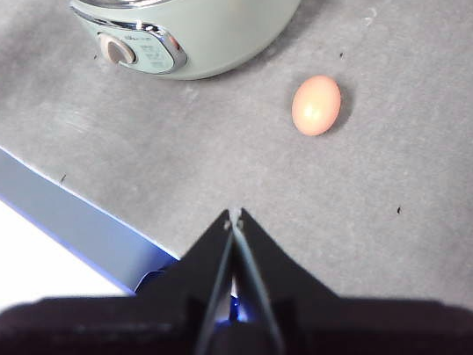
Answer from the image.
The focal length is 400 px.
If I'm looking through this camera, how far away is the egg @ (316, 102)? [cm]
Around 35.8 cm.
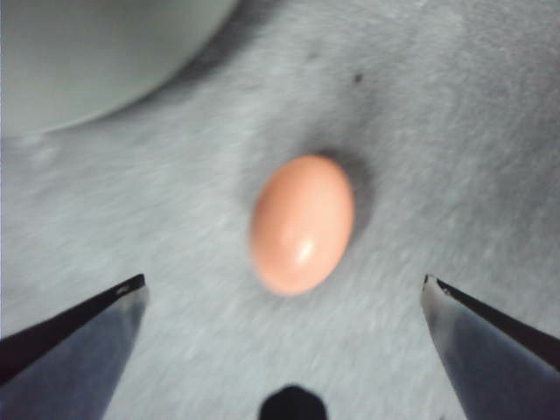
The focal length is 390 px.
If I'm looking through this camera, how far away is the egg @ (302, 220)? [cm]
Around 16.0 cm.
